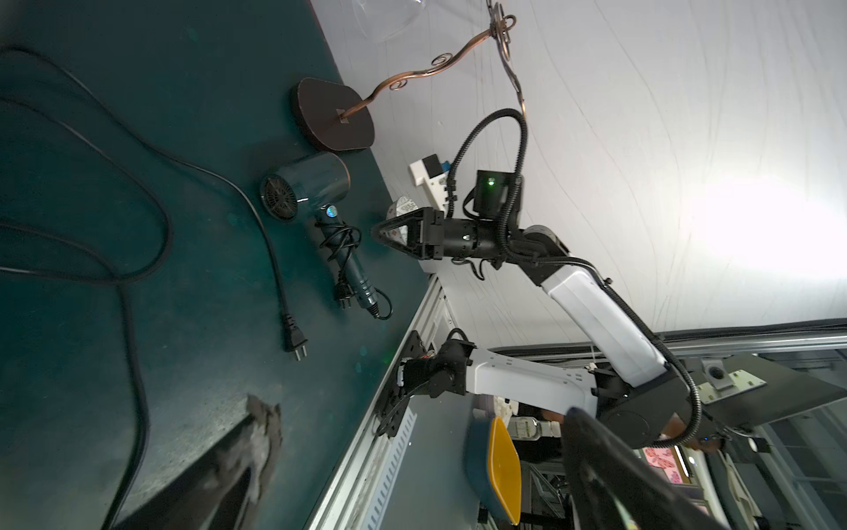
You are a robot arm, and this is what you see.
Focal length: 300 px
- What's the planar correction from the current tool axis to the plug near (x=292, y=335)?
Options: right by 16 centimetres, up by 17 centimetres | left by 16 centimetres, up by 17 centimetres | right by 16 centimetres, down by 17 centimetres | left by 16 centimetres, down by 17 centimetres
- left by 16 centimetres, down by 17 centimetres
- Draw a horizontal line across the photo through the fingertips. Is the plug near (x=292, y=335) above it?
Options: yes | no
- yes
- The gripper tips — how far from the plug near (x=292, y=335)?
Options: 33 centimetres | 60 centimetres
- 33 centimetres
